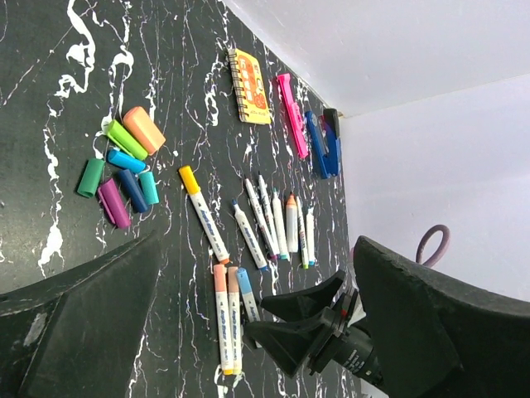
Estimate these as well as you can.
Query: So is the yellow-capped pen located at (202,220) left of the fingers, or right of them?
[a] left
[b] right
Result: [a] left
